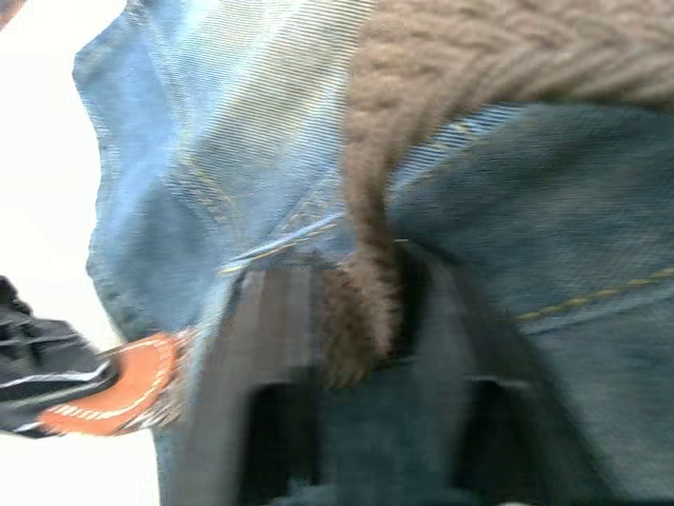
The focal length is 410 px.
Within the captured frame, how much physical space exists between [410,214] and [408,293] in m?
0.019

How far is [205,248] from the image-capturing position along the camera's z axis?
0.154 metres

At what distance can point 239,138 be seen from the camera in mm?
143

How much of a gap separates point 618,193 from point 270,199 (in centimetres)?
9.5

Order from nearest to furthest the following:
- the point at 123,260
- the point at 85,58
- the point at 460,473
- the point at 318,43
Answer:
1. the point at 460,473
2. the point at 318,43
3. the point at 123,260
4. the point at 85,58

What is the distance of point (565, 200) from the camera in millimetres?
78

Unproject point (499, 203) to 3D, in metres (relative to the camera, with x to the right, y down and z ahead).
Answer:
(0.033, -0.009, 0.084)

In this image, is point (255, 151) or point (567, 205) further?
point (255, 151)

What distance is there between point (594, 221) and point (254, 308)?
64 millimetres

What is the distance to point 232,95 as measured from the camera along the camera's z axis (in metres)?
0.149

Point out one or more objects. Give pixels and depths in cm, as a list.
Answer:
- brown strap (362, 212): 7.5 cm

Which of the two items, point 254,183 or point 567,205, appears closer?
point 567,205

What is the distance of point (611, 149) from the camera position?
7.1 cm

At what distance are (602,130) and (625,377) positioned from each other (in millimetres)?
44

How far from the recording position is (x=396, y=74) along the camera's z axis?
6.6 centimetres

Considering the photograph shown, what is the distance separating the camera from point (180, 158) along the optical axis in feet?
0.517

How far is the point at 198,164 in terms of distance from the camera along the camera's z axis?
0.153 m

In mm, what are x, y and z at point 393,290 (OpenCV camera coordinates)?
(11, 8, 80)
